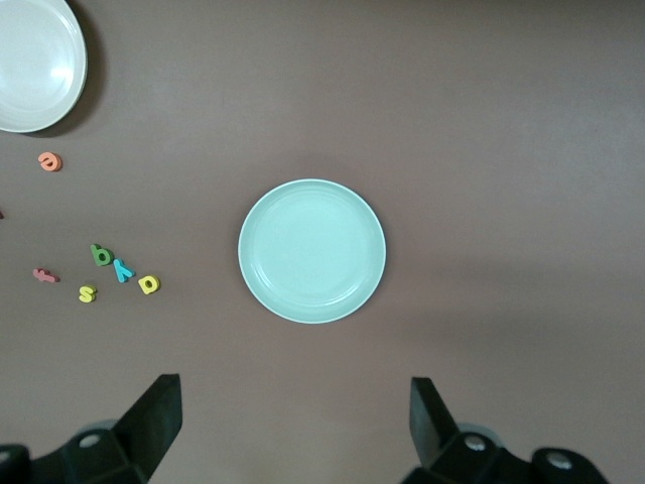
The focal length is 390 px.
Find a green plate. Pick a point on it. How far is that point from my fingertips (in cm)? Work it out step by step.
Where the fingertips would meet: pixel (299, 385), depth ≈ 16.4 cm
Green plate: pixel (311, 251), depth ≈ 54.6 cm
Forward = object depth - fingertip depth = 54.6 - 16.4 = 38.2 cm
Right of the fingertips ≈ -0.7 cm
Down from the fingertips ≈ -4.9 cm
Total distance = √(forward² + right² + down²) = √(38.2² + (-0.7)² + (-4.9)²) = 38.5 cm
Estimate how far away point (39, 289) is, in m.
0.584
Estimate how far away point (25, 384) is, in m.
0.616
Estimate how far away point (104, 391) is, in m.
0.612
